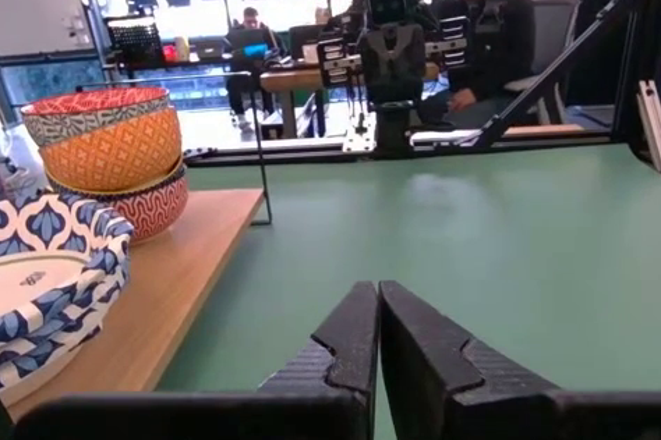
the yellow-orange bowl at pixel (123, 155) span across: 0.06 m.
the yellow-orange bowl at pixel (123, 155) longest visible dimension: 0.11 m.
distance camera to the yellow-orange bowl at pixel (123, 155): 0.38 m.
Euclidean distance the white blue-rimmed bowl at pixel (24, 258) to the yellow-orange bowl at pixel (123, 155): 0.12 m.
